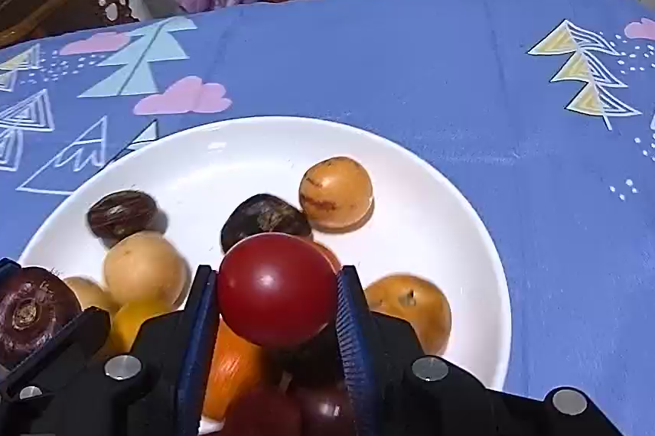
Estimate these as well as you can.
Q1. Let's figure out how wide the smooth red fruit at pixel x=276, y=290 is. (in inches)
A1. 1.2in wide.

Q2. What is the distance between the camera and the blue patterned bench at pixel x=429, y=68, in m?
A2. 0.367m.

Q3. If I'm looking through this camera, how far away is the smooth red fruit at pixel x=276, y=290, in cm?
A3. It's about 10.9cm away.

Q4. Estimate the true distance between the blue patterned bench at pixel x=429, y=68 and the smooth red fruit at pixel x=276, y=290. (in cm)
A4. Best guess: 30.5cm.

